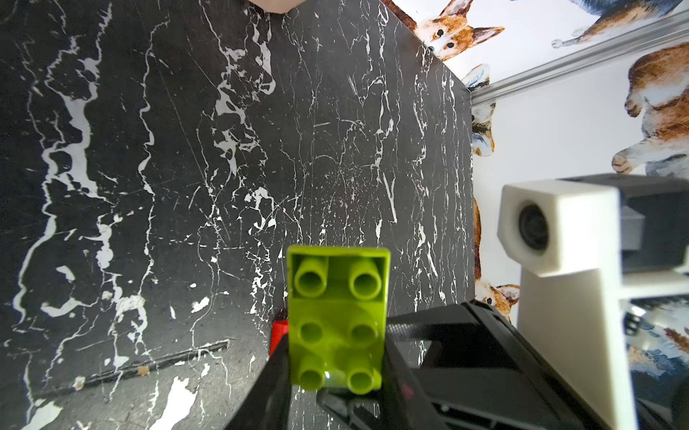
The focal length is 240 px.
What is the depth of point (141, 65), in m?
0.185
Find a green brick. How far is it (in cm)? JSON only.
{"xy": [337, 316], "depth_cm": 8.0}
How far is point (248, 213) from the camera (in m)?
0.235
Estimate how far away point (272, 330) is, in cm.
24.6
